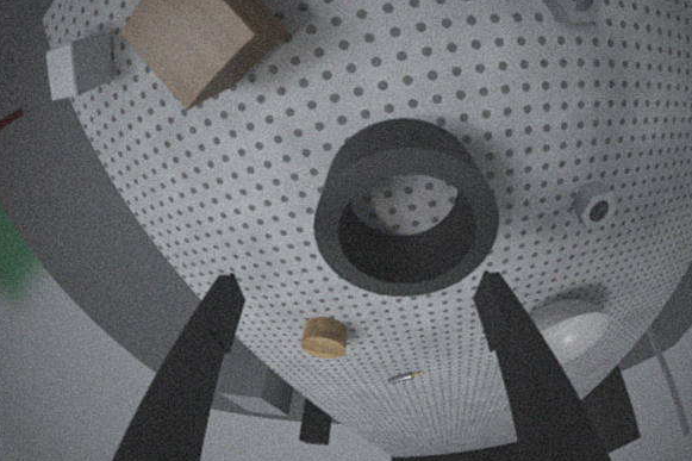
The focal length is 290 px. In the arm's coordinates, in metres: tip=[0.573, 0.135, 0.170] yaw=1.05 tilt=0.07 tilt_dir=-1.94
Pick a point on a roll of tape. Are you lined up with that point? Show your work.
Roll of tape: at (413, 253)
Going straight down, the gripper lands at: (368, 177)
Offset right in the picture ≈ 0.034 m
Offset up in the picture ≈ -0.046 m
Picture right, in the arm's axes = (cos(yaw), sin(yaw)) = (cos(1.05), sin(1.05)) = (0.498, 0.867)
Picture up, in the arm's axes = (-sin(yaw), cos(yaw)) = (-0.867, 0.498)
Move = offset right · picture right + offset up · picture up = 0.034 · (0.498, 0.867) + (-0.046) · (-0.867, 0.498) = (0.057, 0.007) m
Target = tip + move = (0.573, 0.135) + (0.057, 0.007) = (0.630, 0.142) m
Length of the move = √(0.057² + 0.007²) = 0.057 m
Lined up (within 0.02 m)? 0.057 ≥ 0.02, so no
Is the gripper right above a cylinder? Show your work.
Cylinder: at (324, 337)
Going straight down, the gripper lands at: (368, 177)
Offset right in the picture ≈ -0.038 m
Offset up in the picture ≈ -0.160 m
Picture right, in the arm's axes = (cos(yaw), sin(yaw)) = (cos(1.05), sin(1.05)) = (0.498, 0.867)
Picture up, in the arm's axes = (-sin(yaw), cos(yaw)) = (-0.867, 0.498)
Move = offset right · picture right + offset up · picture up = -0.038 · (0.498, 0.867) + (-0.160) · (-0.867, 0.498) = (0.120, -0.113) m
Target = tip + move = (0.573, 0.135) + (0.120, -0.113) = (0.693, 0.022) m
Length of the move = √(0.120² + (-0.113)²) = 0.165 m
Lined up (within 0.02 m)? 0.165 ≥ 0.02, so no
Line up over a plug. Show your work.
Plug: at (403, 377)
Going straight down, the gripper lands at: (368, 177)
Offset right in the picture ≈ 0.056 m
Offset up in the picture ≈ -0.296 m
Picture right, in the arm's axes = (cos(yaw), sin(yaw)) = (cos(1.05), sin(1.05)) = (0.498, 0.867)
Picture up, in the arm's axes = (-sin(yaw), cos(yaw)) = (-0.867, 0.498)
Move = offset right · picture right + offset up · picture up = 0.056 · (0.498, 0.867) + (-0.296) · (-0.867, 0.498) = (0.285, -0.099) m
Target = tip + move = (0.573, 0.135) + (0.285, -0.099) = (0.858, 0.036) m
Length of the move = √(0.285² + (-0.099)²) = 0.302 m
Lined up to begin with (within 0.02 m)? 0.302 ≥ 0.02, so no
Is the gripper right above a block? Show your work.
Block: at (200, 29)
Going straight down, the gripper lands at: (368, 177)
Offset right in the picture ≈ -0.069 m
Offset up in the picture ≈ 0.101 m
Picture right, in the arm's axes = (cos(yaw), sin(yaw)) = (cos(1.05), sin(1.05)) = (0.498, 0.867)
Picture up, in the arm's axes = (-sin(yaw), cos(yaw)) = (-0.867, 0.498)
Move = offset right · picture right + offset up · picture up = -0.069 · (0.498, 0.867) + 0.101 · (-0.867, 0.498) = (-0.122, -0.010) m
Target = tip + move = (0.573, 0.135) + (-0.122, -0.010) = (0.451, 0.125) m
Length of the move = √((-0.122)² + (-0.010)²) = 0.122 m
Lined up (within 0.02 m)? 0.122 ≥ 0.02, so no
